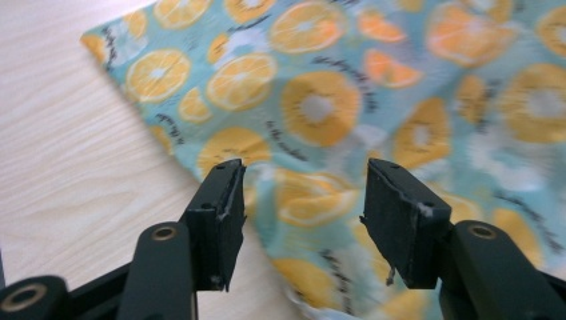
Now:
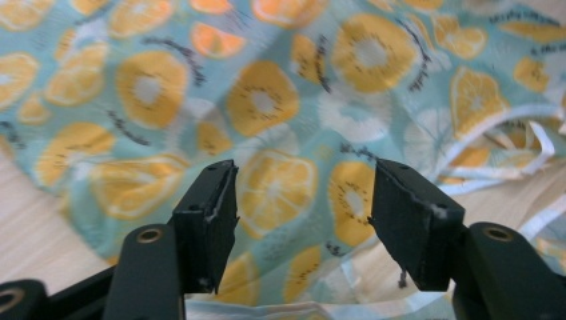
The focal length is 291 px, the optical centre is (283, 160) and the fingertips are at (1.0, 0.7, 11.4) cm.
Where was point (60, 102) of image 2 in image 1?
[224, 105]
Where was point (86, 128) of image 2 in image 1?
[244, 134]
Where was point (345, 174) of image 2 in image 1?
[500, 220]
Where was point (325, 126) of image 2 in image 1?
[476, 167]
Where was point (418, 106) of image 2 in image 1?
out of view
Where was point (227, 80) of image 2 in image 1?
[402, 112]
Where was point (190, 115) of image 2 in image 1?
[360, 140]
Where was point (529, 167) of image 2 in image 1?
out of view
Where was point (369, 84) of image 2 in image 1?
[531, 134]
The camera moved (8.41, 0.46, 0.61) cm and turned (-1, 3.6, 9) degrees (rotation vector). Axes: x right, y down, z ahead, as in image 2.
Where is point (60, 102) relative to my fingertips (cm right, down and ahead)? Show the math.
Same point in image 1: (224, 105)
Lens distortion: small
Without the rotation = (224, 105) rotated by (1, -3.6, -9) degrees = (196, 110)
Disparity in x = 196 - 60 = 136 px
Pixels from centre = 196 - 283 = -87 px
Depth = (focal length · move right - pixels from centre · move ahead) / disparity = (291 · 8.41 - (-87) · 0.61) / 136 = (2447.31 - (-53.07)) / 136 = 2500.38 / 136 = 18.4 cm
Right of the camera = (x - centre x) · depth / focal length = (60 - 283) · 18.4 / 291 = -14.1 cm
Down from the camera = (y - centre y) · depth / focal length = (102 - 160) · 18.4 / 291 = -3.7 cm
From the fingertips = (right, down, depth) - fingertips = (-14.1, -3.7, 18.4) - (1.0, 0.7, 11.4) = (-15.1, -4.4, 7.0) cm
Between the fingers? no
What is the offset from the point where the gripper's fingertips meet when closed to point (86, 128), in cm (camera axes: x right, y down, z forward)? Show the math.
Same point in image 1: (244, 134)
Lens distortion: small
Without the rotation = (244, 134) rotated by (1, -3.6, -9) degrees = (221, 137)
Disparity in x = 221 - 86 = 135 px
Pixels from centre = 221 - 283 = -62 px
Depth = (focal length · move right - pixels from centre · move ahead) / disparity = (291 · 8.41 - (-62) · 0.61) / 135 = (2447.31 - (-37.82)) / 135 = 2485.13 / 135 = 18.4 cm
Right of the camera = (x - centre x) · depth / focal length = (86 - 283) · 18.4 / 291 = -12.5 cm
Down from the camera = (y - centre y) · depth / focal length = (128 - 160) · 18.4 / 291 = -2.0 cm
From the fingertips = (right, down, depth) - fingertips = (-12.5, -2.0, 18.4) - (1.0, 0.7, 11.4) = (-13.5, -2.7, 7.0) cm
Between the fingers? no
